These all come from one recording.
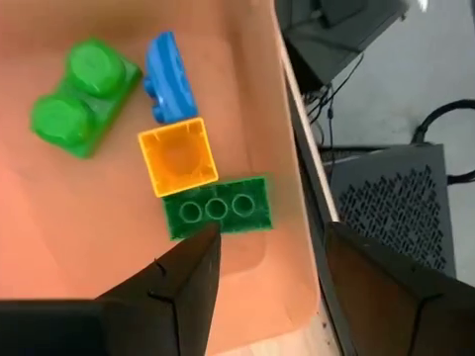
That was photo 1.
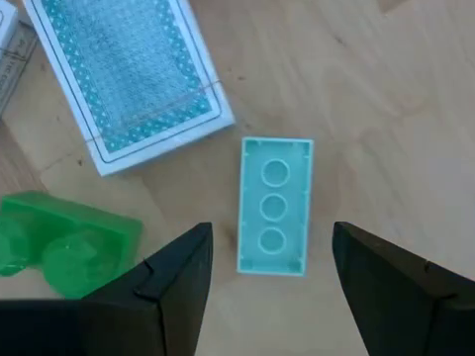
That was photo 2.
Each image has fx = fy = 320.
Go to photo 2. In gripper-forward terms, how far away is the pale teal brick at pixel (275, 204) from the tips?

About 3.0 cm.

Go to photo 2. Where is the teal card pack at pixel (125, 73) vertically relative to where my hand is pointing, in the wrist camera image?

5.0 cm up.

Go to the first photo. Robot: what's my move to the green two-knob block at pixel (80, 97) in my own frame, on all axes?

9.6 cm left, then 3.8 cm up, then 7.6 cm forward.

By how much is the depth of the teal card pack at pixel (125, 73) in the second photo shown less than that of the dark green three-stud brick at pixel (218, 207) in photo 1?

5.8 cm.

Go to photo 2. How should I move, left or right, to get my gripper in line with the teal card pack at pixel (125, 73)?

Left.

